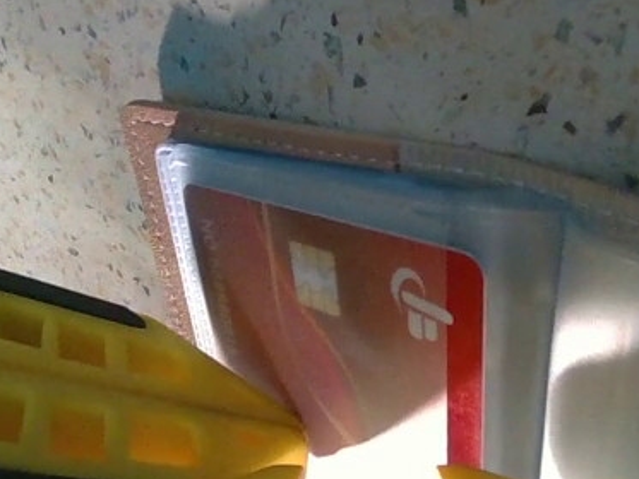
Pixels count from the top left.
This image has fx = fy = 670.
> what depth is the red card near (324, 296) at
3.9 inches
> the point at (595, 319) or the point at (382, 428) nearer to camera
The point at (595, 319)
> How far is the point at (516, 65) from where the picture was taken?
3.0 inches
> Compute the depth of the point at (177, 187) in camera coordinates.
4.5 inches
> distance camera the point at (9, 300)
4.3 inches
